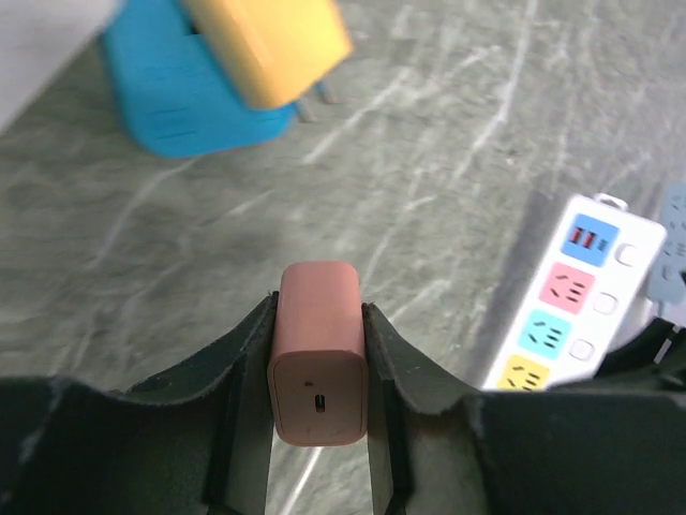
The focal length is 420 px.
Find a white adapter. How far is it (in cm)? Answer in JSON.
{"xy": [604, 247], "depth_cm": 32.7}
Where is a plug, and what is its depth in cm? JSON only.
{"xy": [274, 47], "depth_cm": 13.1}
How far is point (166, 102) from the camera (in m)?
0.140
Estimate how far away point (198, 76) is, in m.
0.143
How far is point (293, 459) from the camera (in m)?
0.263
